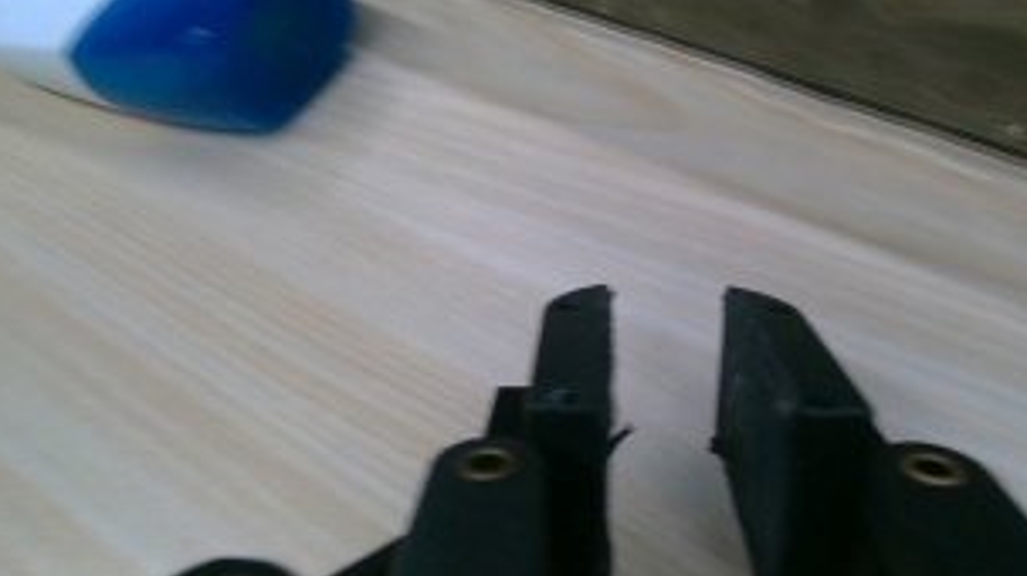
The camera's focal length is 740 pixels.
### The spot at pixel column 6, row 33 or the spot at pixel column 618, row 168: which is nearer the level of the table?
the spot at pixel column 618, row 168

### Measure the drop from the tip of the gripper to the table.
25 mm

